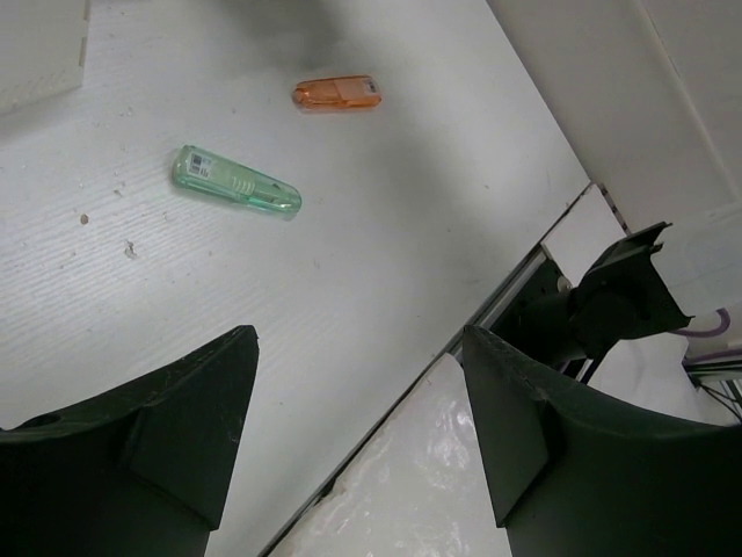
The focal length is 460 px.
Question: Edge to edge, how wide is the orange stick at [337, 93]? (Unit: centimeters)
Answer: approx. 2.5 centimetres

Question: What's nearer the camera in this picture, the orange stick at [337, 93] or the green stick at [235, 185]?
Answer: the green stick

